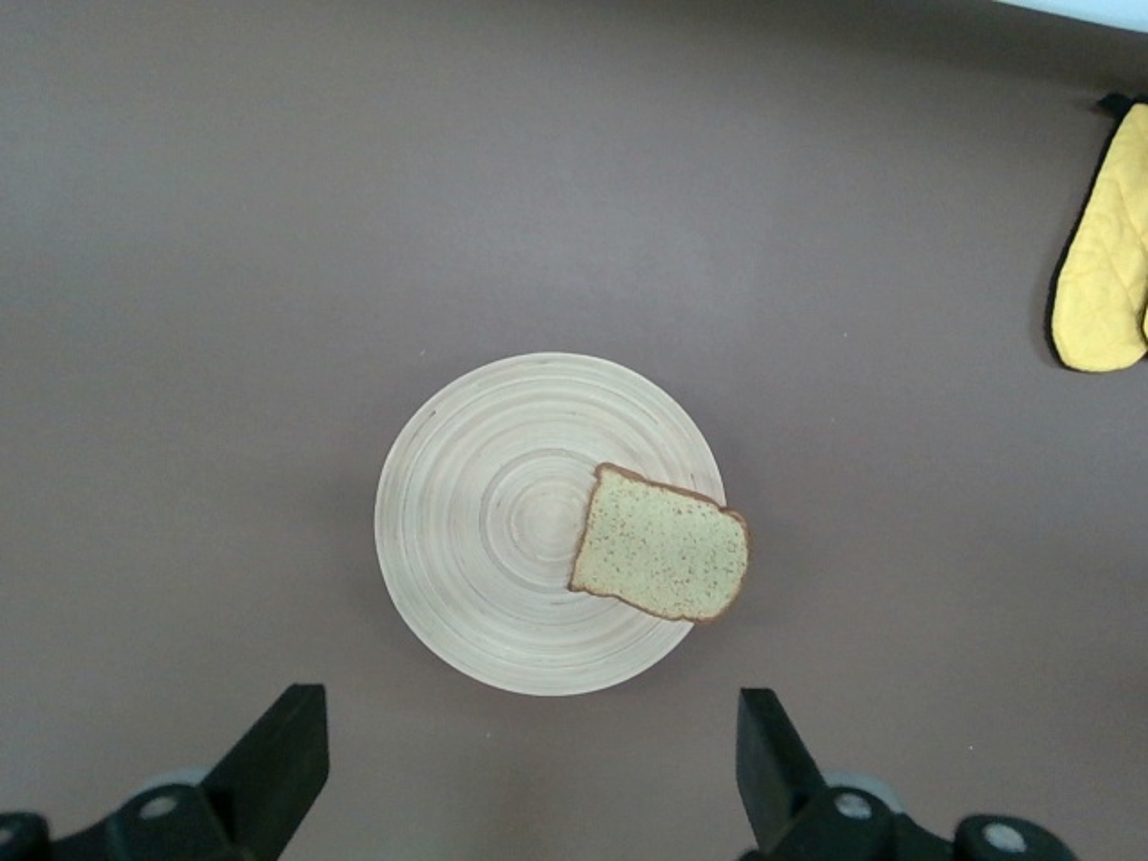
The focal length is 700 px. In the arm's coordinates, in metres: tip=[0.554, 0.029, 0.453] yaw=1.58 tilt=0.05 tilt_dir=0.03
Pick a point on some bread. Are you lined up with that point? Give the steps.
Bread: pixel (662, 567)
Spot straight below the gripper: (567, 437)
Offset right in the image ≈ 0.078 m
Offset up in the image ≈ -0.108 m
Image right, in the arm's axes = (cos(yaw), sin(yaw)) = (cos(1.58), sin(1.58)) = (-0.009, 1.000)
Image up, in the arm's axes = (-sin(yaw), cos(yaw)) = (-1.000, -0.009)
Move = offset right × image right + offset up × image up = 0.078 × (-0.009, 1.000) + (-0.108) × (-1.000, -0.009) = (0.107, 0.079) m
New position = tip + move = (0.554, 0.029) + (0.107, 0.079) = (0.661, 0.108) m
Distance to move = √(0.107² + 0.079²) = 0.133 m
Lined up (within 0.02 m)? 0.133 ≥ 0.02, so no
